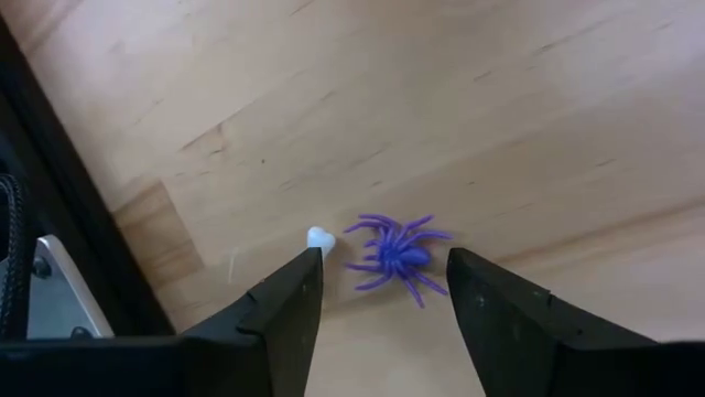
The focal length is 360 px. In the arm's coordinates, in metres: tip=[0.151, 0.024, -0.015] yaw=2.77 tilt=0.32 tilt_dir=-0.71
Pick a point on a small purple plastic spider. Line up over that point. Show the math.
Small purple plastic spider: at (396, 253)
Where the gripper would land: (390, 261)
Error right in the image: about 0.002 m
Error up in the image: about 0.004 m
Image right, in the arm's axes = (cos(yaw), sin(yaw)) = (cos(2.77), sin(2.77)) = (-0.932, 0.363)
Image up, in the arm's axes = (-sin(yaw), cos(yaw)) = (-0.363, -0.932)
Move = error right * image right + error up * image up = 0.002 * (-0.932, 0.363) + 0.004 * (-0.363, -0.932) = (-0.003, -0.003) m
Goal = tip + move = (0.151, 0.024) + (-0.003, -0.003) = (0.148, 0.021) m
Length of the move = sqrt((-0.003)^2 + (-0.003)^2) = 0.004 m
Lined up already (within 0.02 m)? 0.004 < 0.02, so yes
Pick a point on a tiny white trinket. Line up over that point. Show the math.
Tiny white trinket: at (321, 236)
Where the gripper would land: (390, 261)
Error right in the image: about -0.024 m
Error up in the image: about 0.006 m
Image right, in the arm's axes = (cos(yaw), sin(yaw)) = (cos(2.77), sin(2.77)) = (-0.932, 0.363)
Image up, in the arm's axes = (-sin(yaw), cos(yaw)) = (-0.363, -0.932)
Move = error right * image right + error up * image up = -0.024 * (-0.932, 0.363) + 0.006 * (-0.363, -0.932) = (0.020, -0.014) m
Goal = tip + move = (0.151, 0.024) + (0.020, -0.014) = (0.171, 0.010) m
Length of the move = sqrt(0.020^2 + (-0.014)^2) = 0.024 m
Lined up already (within 0.02 m)? 0.024 >= 0.02, so no
